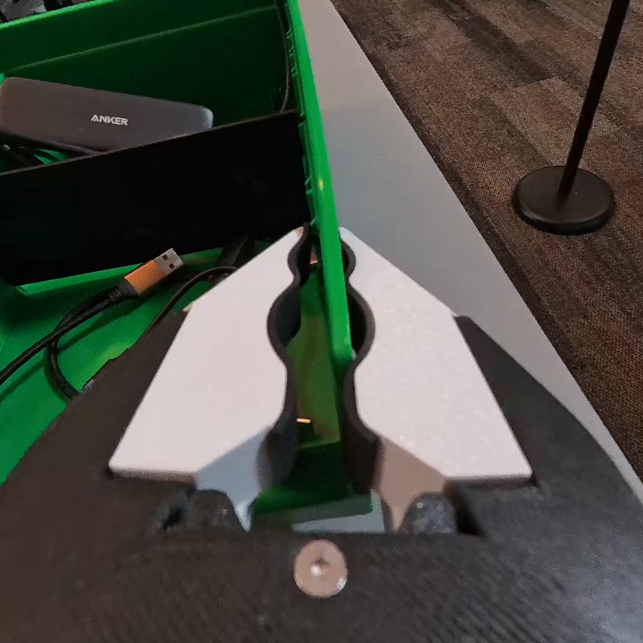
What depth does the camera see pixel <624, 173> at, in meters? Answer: 1.153
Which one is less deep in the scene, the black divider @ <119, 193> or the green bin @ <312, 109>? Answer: green bin
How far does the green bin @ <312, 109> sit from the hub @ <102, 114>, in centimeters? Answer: 16.2
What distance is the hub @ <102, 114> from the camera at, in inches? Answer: 9.5
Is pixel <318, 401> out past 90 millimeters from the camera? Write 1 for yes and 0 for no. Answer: 1
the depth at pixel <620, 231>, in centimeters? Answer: 106.1
